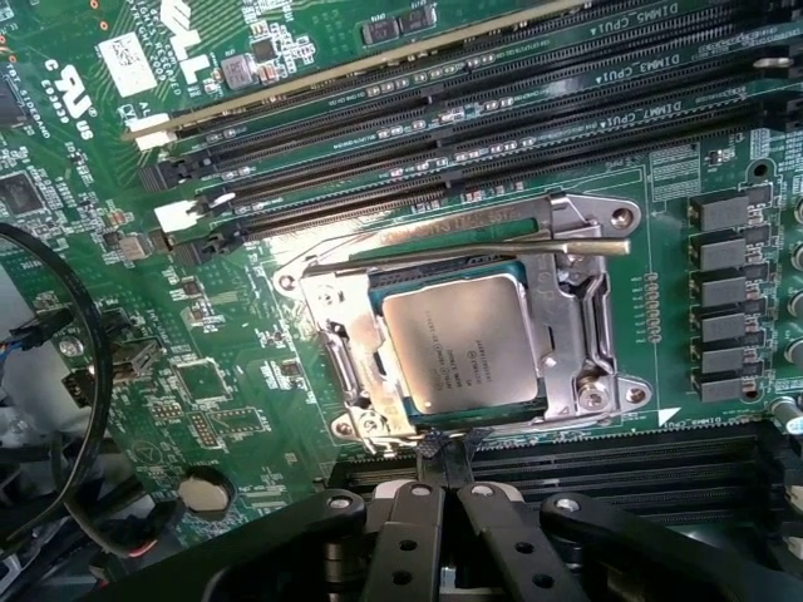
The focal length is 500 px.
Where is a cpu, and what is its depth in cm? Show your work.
Position in the image: (474, 345)
Endpoints: (392, 347), (531, 325)
Size in pixels = sqrt((531 - 392)**2 + (347 - 325)**2) = 141 px
Physical size ~ 4.0 cm
Distance from the camera = focal length * physical size / size in pixels = 500 * 4.0 / 141 = 14.2 cm
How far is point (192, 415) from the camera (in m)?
0.180
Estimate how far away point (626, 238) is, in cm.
12.5
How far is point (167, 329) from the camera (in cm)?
16.4
